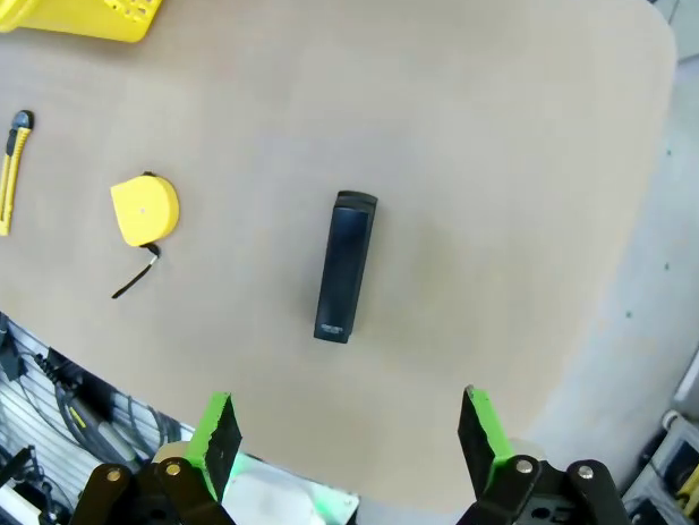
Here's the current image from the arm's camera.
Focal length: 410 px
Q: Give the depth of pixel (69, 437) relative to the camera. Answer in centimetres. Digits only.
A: 57.7
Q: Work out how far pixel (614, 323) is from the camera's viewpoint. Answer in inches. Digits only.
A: 49.6
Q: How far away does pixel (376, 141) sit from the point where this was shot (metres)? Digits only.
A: 0.325
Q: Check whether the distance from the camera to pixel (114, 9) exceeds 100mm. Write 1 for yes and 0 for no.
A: 1
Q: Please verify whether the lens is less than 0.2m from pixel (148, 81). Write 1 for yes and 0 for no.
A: 0
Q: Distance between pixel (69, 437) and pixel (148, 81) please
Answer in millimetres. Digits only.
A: 633
